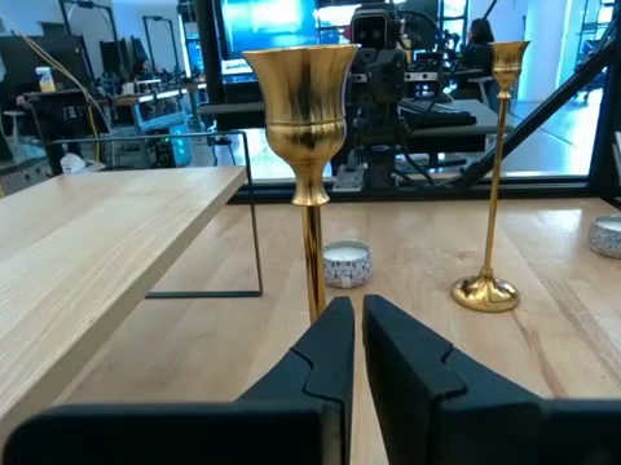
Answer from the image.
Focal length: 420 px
(1) Could you estimate how far the surface at (381, 439) is from the camera?
Solution: 282 millimeters
(2) Less than 900 millimeters from the camera: is that where the surface at (591, 199) is? Answer yes or no.
Solution: Yes
(3) How far does the surface at (591, 271) lie from the point of view of this shot?
Solution: 466 millimeters
(4) camera to the surface at (211, 217) distance pls
Solution: 310 millimeters
(5) please estimate depth for the surface at (32, 57)
Solution: 4113 millimeters
(6) Which is closer to where the photo was taken from, the surface at (304, 310) or the surface at (110, 282)?
Solution: The surface at (110, 282)
